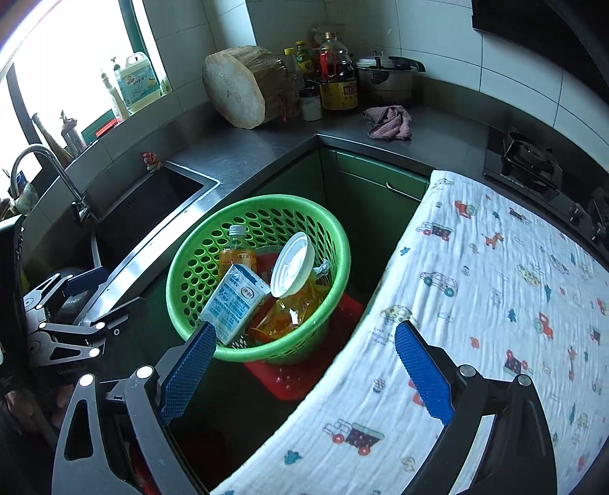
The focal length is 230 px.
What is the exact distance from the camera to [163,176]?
664mm

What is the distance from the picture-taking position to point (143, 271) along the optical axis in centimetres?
37.7

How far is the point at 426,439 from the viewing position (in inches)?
6.12

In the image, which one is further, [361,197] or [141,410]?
[361,197]

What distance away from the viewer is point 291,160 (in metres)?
0.56

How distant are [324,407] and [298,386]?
0.25m

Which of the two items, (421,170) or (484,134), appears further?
(484,134)

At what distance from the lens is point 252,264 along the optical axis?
1.254ft

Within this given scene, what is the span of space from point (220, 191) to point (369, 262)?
0.59 meters

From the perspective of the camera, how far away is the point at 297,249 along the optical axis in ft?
1.04

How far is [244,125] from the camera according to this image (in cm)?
68.3

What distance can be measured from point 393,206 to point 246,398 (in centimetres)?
92.6

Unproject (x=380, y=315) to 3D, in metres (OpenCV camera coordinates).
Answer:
(0.086, 0.063, 0.248)

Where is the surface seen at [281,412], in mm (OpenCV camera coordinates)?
(-91, 622, 804)

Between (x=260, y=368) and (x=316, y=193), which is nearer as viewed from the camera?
(x=260, y=368)

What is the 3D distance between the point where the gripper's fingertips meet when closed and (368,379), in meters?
0.13

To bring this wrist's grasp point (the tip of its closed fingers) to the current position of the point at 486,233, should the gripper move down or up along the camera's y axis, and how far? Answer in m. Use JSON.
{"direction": "up", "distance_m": 0.077}

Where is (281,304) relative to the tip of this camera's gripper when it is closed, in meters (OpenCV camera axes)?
(-0.031, 0.024, 0.182)

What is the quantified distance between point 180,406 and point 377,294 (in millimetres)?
249

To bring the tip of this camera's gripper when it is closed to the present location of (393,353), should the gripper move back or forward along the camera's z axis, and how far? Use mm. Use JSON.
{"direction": "forward", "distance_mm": 90}

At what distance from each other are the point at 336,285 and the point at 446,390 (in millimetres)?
206

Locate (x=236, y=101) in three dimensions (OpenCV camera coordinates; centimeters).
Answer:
(-21.5, -50.3, 60.2)

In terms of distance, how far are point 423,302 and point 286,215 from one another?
0.26 metres

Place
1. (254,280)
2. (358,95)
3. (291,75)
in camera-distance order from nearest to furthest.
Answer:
(254,280) < (291,75) < (358,95)

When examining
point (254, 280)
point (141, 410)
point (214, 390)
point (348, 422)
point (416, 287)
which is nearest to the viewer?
point (141, 410)

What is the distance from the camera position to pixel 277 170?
539 millimetres

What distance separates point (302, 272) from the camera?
282 mm
